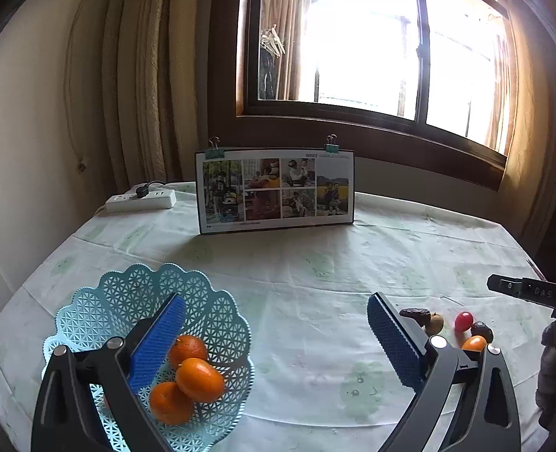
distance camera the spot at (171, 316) 3.6 in
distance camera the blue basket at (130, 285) 8.6 in
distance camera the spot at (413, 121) 29.3 in
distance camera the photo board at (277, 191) 15.6 in
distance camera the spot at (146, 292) 8.8 in
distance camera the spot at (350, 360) 7.7 in
